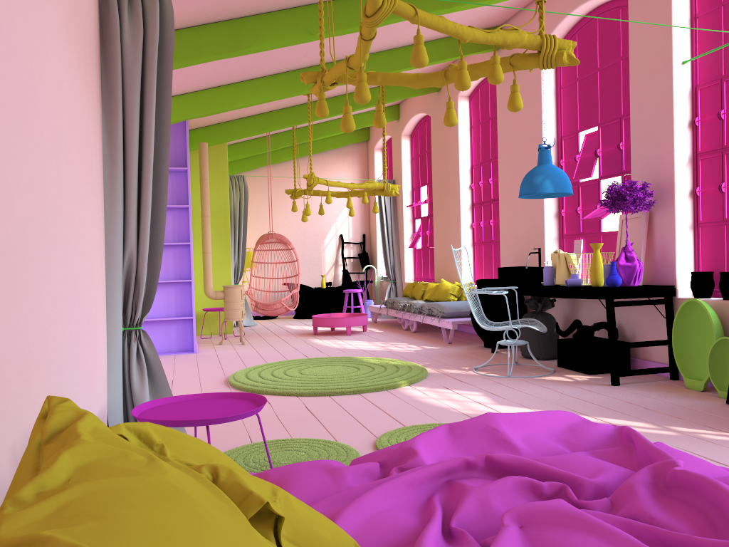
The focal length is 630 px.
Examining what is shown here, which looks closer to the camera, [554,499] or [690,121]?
[554,499]

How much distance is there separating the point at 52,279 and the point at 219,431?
7.82ft

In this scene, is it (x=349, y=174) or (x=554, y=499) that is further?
(x=349, y=174)

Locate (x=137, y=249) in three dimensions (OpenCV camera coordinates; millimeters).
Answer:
(-1261, -173, 3510)

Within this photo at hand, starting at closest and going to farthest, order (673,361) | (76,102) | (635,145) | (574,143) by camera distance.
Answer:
1. (76,102)
2. (673,361)
3. (635,145)
4. (574,143)

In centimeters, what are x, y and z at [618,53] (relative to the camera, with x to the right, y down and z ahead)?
(257, -231, 640)

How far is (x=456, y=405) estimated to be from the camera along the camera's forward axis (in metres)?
4.71

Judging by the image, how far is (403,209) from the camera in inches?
477

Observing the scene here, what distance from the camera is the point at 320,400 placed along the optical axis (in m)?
5.02

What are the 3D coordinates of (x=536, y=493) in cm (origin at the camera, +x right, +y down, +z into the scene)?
(50, 62, 185)

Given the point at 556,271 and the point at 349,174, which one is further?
the point at 349,174

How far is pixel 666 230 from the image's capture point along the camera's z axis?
5542 mm

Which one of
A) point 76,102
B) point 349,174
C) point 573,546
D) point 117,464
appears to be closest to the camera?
point 117,464

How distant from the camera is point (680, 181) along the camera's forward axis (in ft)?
17.9

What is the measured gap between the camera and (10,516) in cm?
79

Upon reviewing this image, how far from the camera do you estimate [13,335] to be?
1514 millimetres

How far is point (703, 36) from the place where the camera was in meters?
5.36

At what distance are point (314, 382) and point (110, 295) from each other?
2471mm

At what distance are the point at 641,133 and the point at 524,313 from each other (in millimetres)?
2574

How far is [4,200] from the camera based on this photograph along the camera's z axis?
1482 mm

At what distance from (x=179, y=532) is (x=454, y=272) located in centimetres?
925

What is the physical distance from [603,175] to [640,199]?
1230mm

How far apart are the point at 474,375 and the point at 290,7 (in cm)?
367
